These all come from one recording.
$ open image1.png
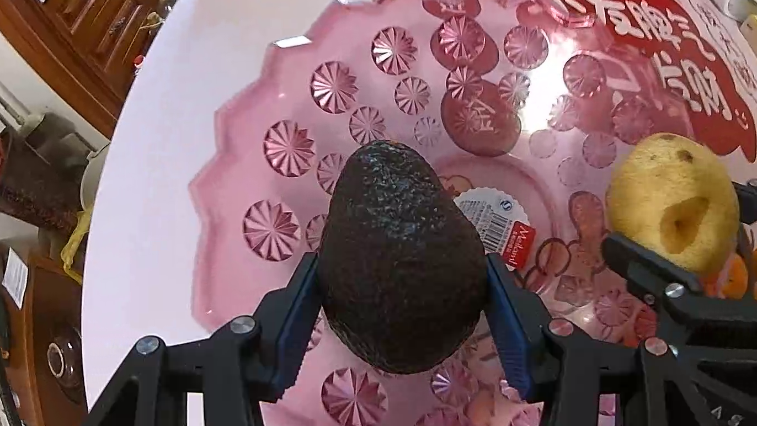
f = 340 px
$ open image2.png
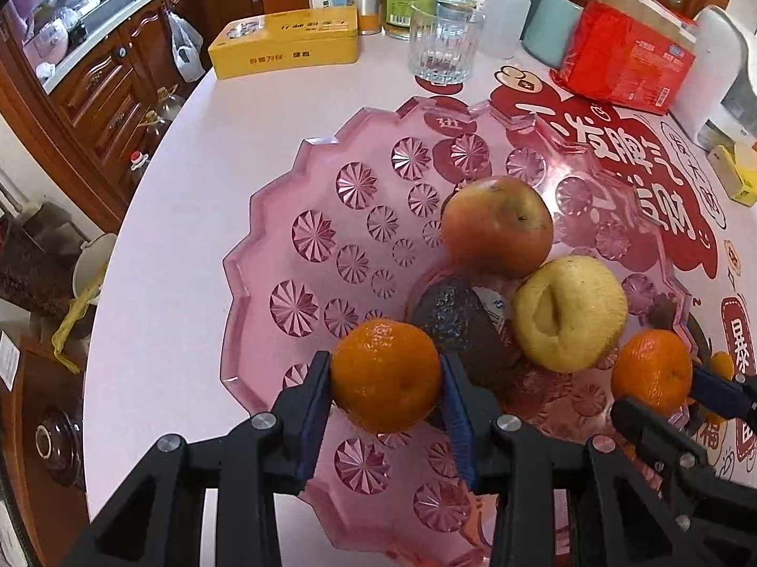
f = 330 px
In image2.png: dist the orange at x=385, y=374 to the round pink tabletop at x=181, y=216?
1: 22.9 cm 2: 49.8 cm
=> 1: 22.9 cm
